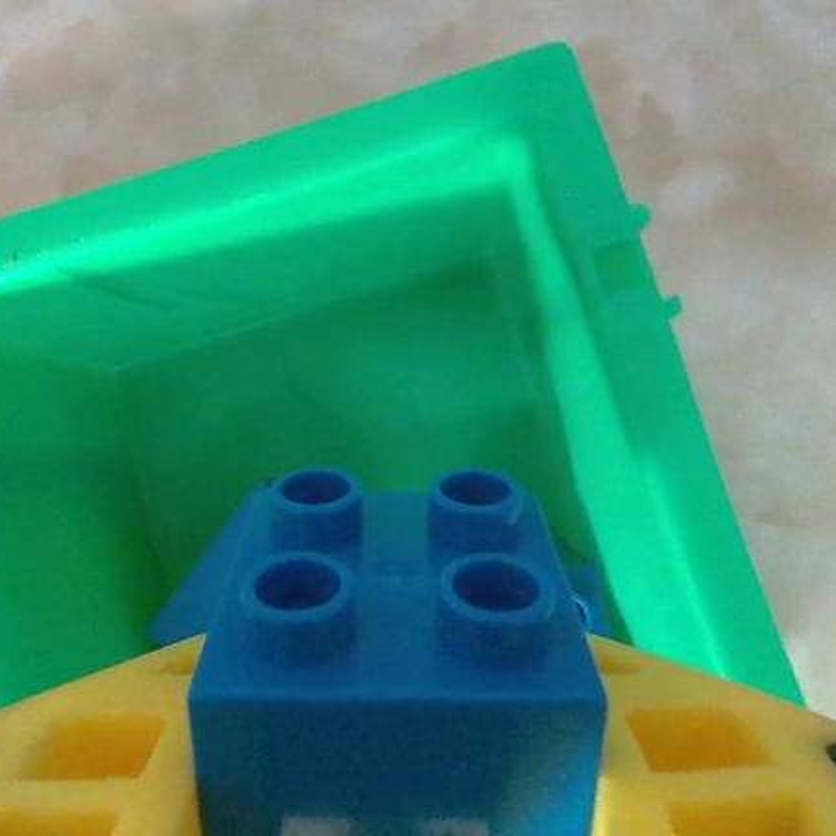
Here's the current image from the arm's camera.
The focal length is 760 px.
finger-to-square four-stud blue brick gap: 3cm
